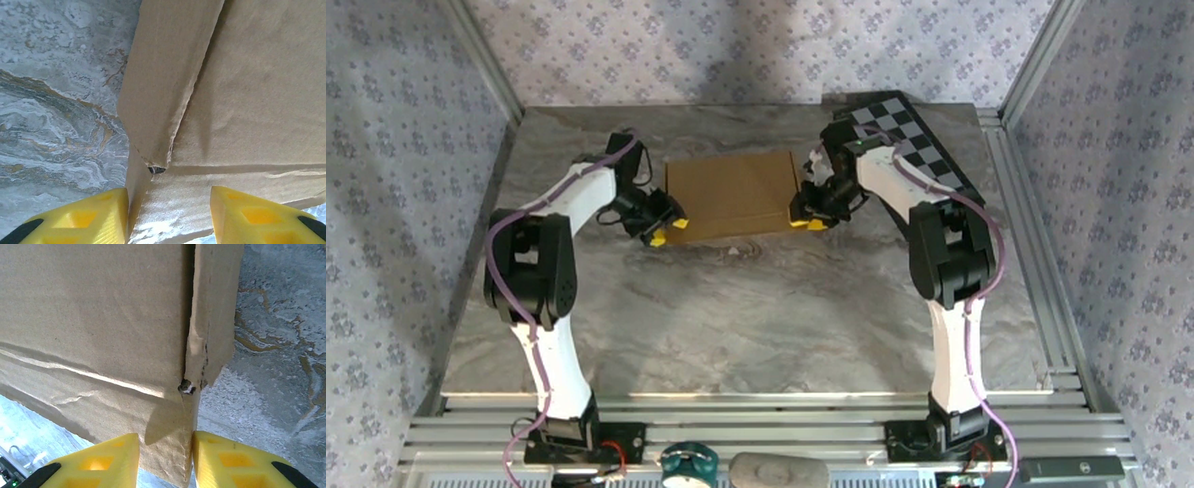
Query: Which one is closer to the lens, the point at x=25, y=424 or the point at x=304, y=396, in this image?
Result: The point at x=304, y=396.
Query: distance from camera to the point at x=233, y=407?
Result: 12.4 cm.
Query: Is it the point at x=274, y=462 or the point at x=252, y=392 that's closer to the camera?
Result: The point at x=274, y=462.
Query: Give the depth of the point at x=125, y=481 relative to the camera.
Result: 6.5 cm.
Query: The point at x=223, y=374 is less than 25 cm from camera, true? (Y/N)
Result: Y.
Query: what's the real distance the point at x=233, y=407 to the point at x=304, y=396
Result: 3.8 cm.
